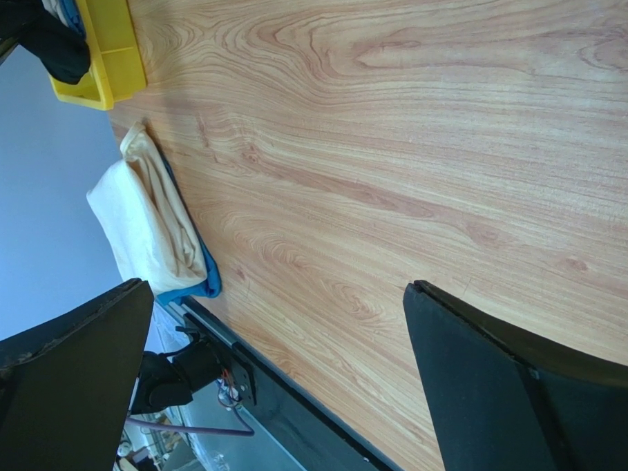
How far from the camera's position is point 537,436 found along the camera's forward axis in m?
0.075

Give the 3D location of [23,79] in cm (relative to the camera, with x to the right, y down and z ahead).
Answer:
(-46.4, -24.9, 66.9)

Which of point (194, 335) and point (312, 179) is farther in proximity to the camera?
point (194, 335)

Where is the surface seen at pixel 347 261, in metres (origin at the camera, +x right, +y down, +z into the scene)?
(0.026, 0.021, 0.365)

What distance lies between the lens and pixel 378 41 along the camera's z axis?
0.264 metres

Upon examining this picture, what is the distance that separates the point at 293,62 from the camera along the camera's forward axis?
324mm

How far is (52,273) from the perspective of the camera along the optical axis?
0.755 metres

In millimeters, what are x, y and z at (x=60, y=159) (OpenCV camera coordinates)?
(-435, -130, 727)

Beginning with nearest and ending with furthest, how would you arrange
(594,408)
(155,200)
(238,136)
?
(594,408), (238,136), (155,200)

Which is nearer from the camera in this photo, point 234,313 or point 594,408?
point 594,408

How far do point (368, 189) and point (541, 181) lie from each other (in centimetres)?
11.6

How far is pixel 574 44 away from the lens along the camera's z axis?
0.633ft

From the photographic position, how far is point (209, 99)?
43.8cm

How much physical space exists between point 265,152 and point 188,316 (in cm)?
43.3

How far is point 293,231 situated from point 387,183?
131 mm

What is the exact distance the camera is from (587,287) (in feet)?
0.749

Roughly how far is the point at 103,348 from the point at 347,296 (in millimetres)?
290

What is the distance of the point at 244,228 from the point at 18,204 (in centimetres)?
47.5

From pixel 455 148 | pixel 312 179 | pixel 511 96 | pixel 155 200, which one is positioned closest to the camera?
pixel 511 96

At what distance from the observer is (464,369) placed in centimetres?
10.2

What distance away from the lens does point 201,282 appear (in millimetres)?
595

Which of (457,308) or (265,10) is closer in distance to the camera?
(457,308)

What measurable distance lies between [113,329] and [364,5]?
233 millimetres
